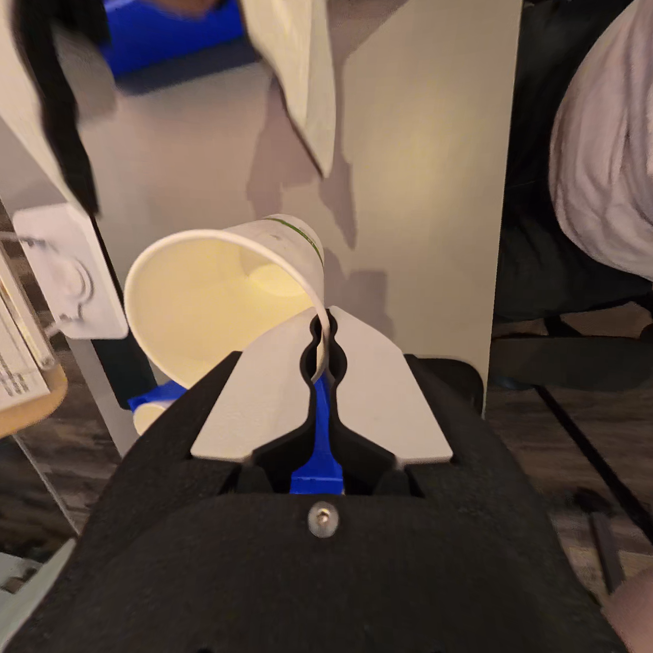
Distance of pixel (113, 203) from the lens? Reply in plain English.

Around 41.6 cm.

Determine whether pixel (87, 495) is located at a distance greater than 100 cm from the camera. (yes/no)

Yes.

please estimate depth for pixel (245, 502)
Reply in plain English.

Looks like 5.1 cm.

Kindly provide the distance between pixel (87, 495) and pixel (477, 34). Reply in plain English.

It comes to 325.8 cm.

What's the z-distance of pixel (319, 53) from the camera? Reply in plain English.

8.5 cm from the camera.

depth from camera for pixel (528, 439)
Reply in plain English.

118.7 cm from the camera.

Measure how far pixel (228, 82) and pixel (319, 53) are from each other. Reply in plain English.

I get 33.9 cm.

